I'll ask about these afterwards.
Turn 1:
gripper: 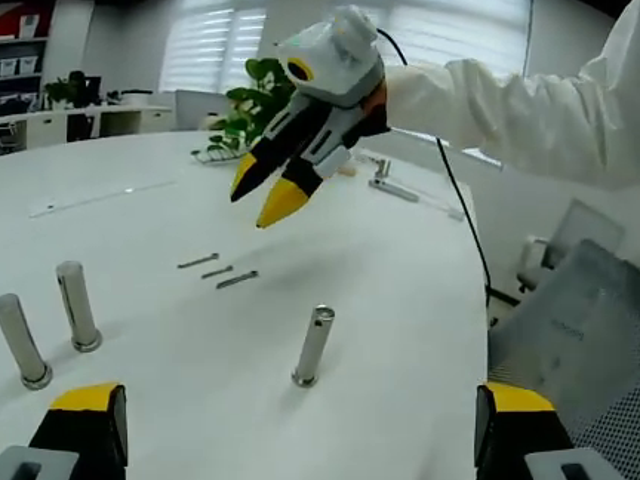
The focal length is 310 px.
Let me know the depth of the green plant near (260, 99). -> 0.768 m
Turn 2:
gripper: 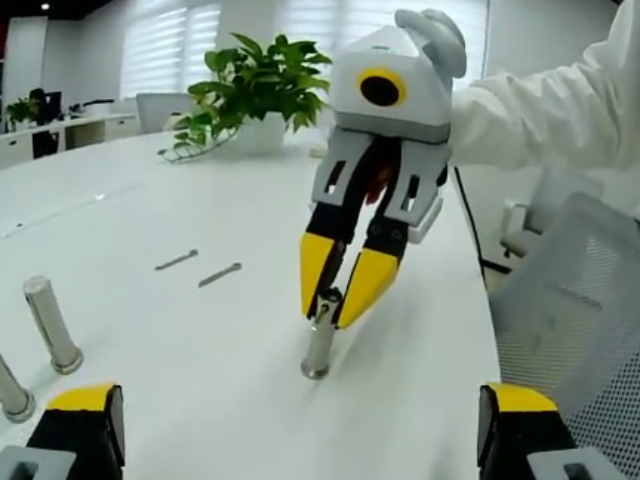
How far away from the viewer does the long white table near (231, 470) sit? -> 0.122 m
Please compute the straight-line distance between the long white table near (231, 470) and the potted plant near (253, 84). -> 0.796 m
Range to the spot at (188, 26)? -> 2.557 m
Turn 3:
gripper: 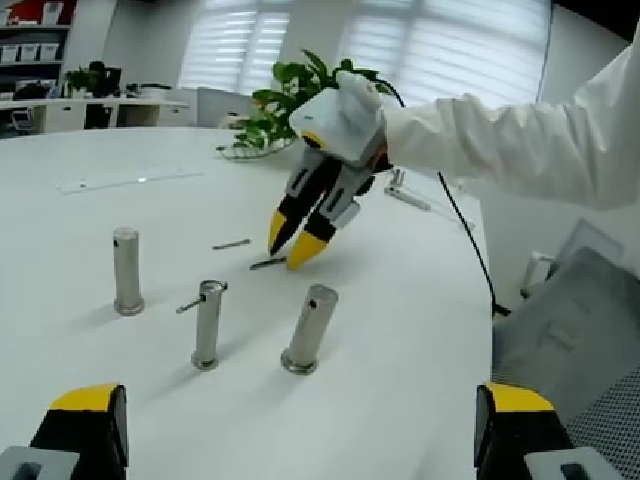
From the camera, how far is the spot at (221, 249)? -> 0.340 m
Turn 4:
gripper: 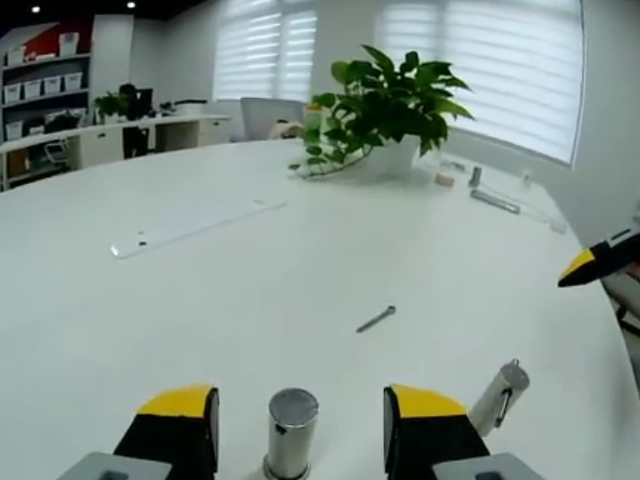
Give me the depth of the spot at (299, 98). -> 2.905 m
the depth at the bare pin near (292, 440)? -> 0.108 m
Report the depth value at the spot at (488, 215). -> 0.645 m
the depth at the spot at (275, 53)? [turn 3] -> 2.782 m
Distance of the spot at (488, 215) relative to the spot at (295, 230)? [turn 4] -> 0.472 m
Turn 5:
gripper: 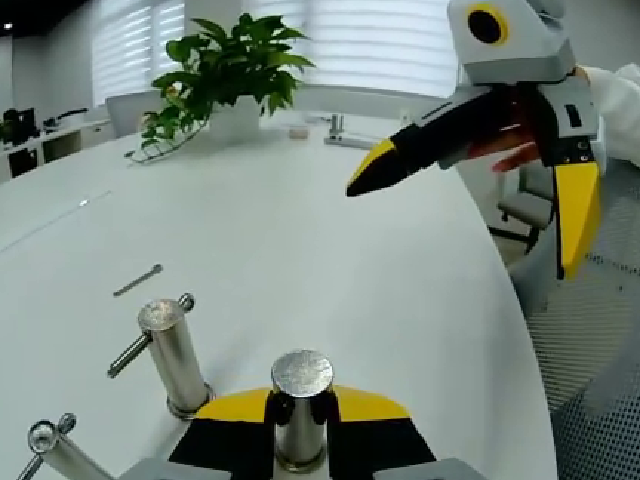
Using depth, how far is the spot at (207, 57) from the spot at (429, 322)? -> 0.743 m
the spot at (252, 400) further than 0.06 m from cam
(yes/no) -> Yes
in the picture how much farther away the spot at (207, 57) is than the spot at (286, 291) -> 0.401 m
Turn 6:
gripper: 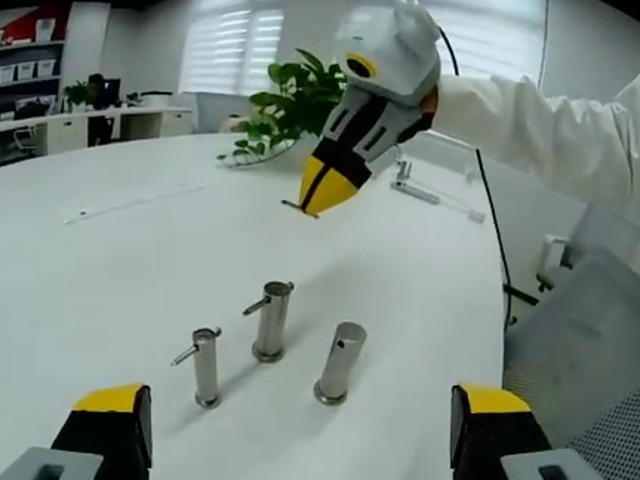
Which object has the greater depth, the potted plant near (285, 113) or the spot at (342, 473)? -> The potted plant near (285, 113)
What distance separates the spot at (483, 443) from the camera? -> 0.067 m
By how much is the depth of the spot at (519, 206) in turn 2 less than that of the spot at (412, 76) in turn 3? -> 0.627 m
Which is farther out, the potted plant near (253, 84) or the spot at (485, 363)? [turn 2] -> The potted plant near (253, 84)
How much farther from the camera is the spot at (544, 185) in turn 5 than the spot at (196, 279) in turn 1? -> 1.300 m
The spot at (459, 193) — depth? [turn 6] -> 1.128 m
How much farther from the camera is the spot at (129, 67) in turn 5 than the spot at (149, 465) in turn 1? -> 2.495 m
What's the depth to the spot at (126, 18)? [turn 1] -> 3.579 m
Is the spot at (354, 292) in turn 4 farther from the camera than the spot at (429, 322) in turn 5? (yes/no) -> Yes
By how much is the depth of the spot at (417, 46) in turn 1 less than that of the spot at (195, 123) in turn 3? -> 0.949 m
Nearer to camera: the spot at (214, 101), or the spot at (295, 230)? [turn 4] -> The spot at (295, 230)
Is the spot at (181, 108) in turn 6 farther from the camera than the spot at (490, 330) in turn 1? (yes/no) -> Yes
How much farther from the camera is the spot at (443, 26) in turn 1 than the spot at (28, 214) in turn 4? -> 1.514 m
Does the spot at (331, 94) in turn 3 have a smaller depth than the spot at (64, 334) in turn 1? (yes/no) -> No
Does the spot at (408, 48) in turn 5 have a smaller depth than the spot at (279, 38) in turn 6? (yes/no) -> Yes
